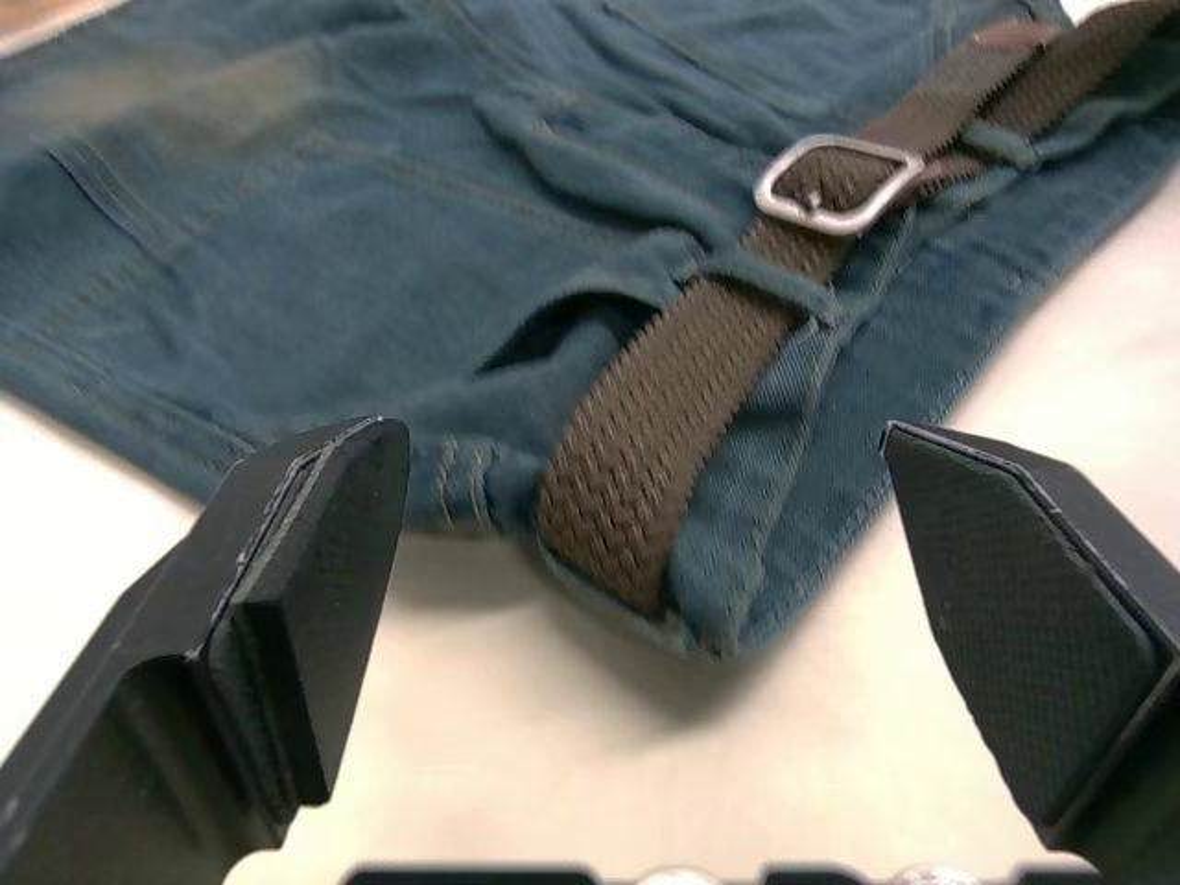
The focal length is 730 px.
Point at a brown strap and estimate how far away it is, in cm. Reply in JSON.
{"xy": [646, 432], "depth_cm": 17.9}
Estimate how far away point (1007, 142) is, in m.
0.272
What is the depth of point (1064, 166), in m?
0.280
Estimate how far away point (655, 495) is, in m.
0.170
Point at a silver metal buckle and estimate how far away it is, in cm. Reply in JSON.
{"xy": [788, 211], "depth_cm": 23.8}
